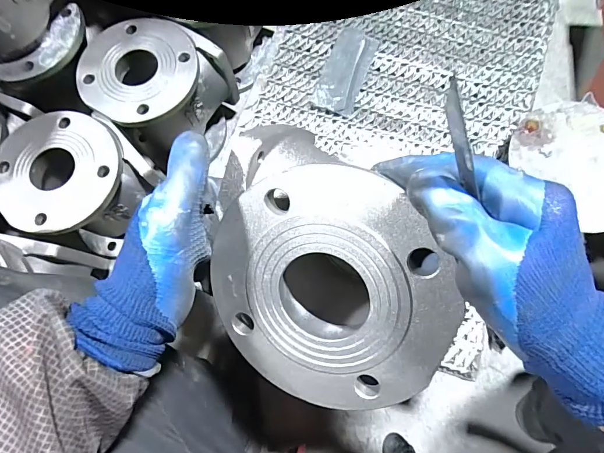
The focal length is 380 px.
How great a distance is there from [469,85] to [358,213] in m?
0.409

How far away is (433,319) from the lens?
0.236 m

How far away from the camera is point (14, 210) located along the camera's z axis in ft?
1.661

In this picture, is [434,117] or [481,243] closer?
[481,243]

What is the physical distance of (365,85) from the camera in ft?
1.765

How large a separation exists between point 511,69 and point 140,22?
0.552 metres

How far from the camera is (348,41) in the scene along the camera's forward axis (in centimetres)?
54.0

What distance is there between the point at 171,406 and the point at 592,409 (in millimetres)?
284

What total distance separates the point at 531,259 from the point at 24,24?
650mm

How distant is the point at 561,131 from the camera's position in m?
0.463

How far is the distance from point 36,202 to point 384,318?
0.499 metres

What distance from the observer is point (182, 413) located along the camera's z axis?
314 millimetres

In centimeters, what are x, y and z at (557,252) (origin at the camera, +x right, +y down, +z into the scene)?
(11.6, 1.2, 17.0)

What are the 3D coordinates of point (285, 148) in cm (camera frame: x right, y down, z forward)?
(-1.4, -6.2, 30.2)

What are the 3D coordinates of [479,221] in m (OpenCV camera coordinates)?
(0.084, -0.002, 0.178)

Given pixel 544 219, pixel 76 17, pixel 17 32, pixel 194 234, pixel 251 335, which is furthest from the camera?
pixel 76 17

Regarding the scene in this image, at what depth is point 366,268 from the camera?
0.793 feet

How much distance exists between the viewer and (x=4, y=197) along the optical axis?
0.512m

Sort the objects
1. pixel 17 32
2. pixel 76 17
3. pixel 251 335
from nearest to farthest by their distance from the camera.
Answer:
pixel 251 335 → pixel 17 32 → pixel 76 17

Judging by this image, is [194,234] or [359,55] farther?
[359,55]

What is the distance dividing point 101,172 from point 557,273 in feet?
1.755

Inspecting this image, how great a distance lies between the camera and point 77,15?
1.834 feet
